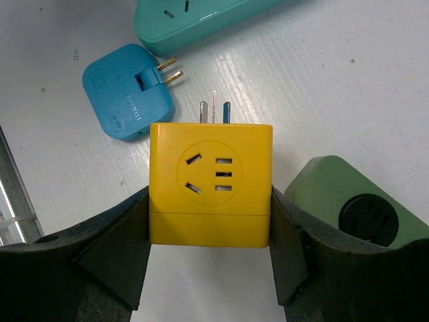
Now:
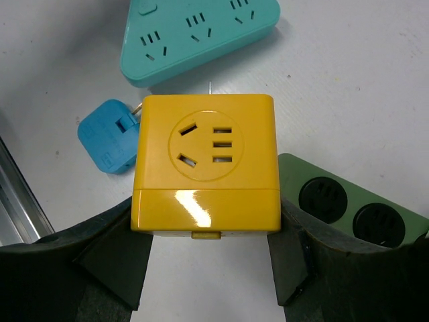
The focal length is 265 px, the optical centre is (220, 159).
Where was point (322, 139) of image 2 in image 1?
[374, 147]
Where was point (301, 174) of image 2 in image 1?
[347, 185]
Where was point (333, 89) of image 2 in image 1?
[401, 90]
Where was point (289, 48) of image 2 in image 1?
[360, 28]
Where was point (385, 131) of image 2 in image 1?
out of view
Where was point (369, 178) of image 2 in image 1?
[418, 203]
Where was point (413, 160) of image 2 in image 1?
out of view
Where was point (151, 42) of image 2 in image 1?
out of view
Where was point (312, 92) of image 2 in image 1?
[375, 88]
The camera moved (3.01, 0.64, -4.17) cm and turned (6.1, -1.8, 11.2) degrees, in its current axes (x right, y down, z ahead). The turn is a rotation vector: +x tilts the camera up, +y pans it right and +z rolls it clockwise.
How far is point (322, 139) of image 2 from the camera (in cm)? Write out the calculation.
Match in image 1: (374, 147)
Lens distortion: small
Corrected for the turn = (374, 147) rotated by (-6.1, 1.8, -11.2) degrees = (382, 144)
Disparity in x = 382 - 322 = 60 px
Pixels from centre = 382 - 220 = 162 px
Depth = (focal length * move right - pixels from centre * move ahead) / disparity = (265 * 3.01 - 162 * (-4.17)) / 60 = (797.65 - (-675.54)) / 60 = 1473.19 / 60 = 24.6 cm
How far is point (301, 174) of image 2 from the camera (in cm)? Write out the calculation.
Match in image 1: (347, 185)
Lens distortion: small
Corrected for the turn = (347, 185) rotated by (-6.1, 1.8, -11.2) degrees = (364, 187)
Disparity in x = 364 - 301 = 63 px
Pixels from centre = 364 - 220 = 144 px
Depth = (focal length * move right - pixels from centre * move ahead) / disparity = (265 * 3.01 - 144 * (-4.17)) / 63 = (797.65 - (-600.48)) / 63 = 1398.13 / 63 = 22.2 cm
